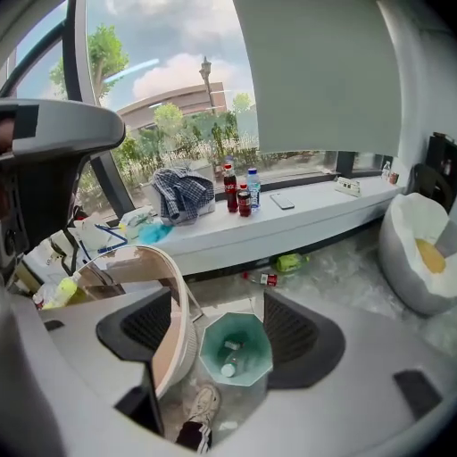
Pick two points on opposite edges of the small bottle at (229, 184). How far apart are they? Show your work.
Actual size ≈ 23.5 cm
Endpoints: (228, 163), (232, 211)
Apparent size = √((232 - 228)² + (211 - 163)²) = 48 px
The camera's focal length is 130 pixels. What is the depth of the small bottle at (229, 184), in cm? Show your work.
Depth = focal length × actual size / apparent size = 130 × 23.5 / 48 = 63.6 cm
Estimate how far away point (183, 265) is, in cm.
66.7
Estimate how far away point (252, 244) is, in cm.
64.1
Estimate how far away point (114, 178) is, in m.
0.653
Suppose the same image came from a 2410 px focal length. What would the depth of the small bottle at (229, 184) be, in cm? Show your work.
Depth = focal length × actual size / apparent size = 2410 × 23.5 / 48 = 1179.9 cm
